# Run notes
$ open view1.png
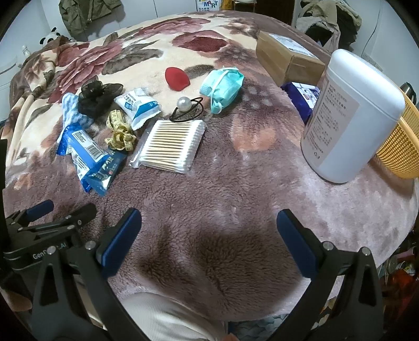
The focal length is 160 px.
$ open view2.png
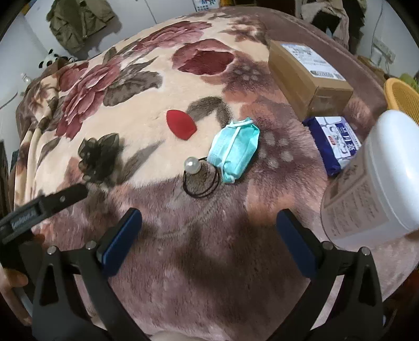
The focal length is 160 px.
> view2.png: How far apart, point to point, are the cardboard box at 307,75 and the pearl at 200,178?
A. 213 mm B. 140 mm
A
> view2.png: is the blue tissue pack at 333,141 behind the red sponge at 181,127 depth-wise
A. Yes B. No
B
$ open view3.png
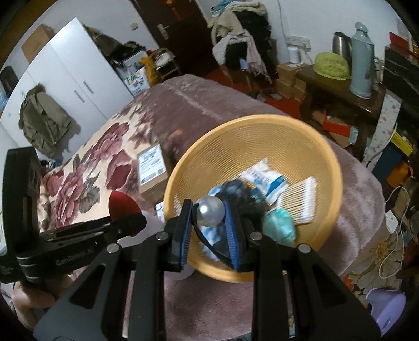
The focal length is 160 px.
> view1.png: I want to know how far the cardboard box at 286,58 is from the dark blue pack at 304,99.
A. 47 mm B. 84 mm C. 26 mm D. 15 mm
B
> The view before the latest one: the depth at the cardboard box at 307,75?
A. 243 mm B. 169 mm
B
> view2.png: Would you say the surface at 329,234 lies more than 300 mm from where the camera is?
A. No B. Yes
A
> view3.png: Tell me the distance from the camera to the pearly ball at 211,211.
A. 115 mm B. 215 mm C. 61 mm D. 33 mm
A
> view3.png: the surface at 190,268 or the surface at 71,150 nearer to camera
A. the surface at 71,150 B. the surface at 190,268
B
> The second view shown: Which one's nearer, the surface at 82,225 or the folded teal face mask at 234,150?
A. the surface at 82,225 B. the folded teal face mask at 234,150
B
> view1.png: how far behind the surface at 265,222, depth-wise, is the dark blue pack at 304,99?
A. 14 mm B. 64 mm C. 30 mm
B
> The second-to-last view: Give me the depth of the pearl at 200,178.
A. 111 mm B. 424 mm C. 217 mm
C
